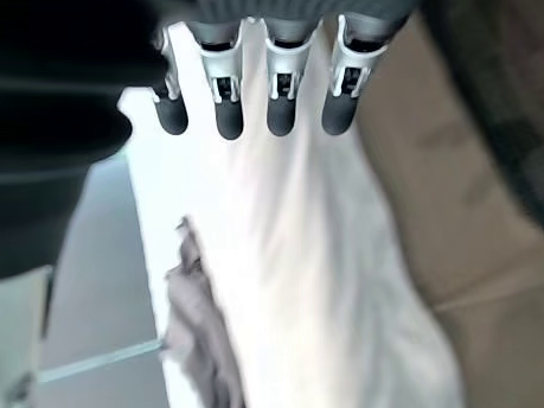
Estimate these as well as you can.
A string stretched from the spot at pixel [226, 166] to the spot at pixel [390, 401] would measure 26 cm.
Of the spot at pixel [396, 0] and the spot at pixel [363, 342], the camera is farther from the spot at pixel [363, 342].
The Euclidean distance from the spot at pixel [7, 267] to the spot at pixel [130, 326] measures 159 cm.
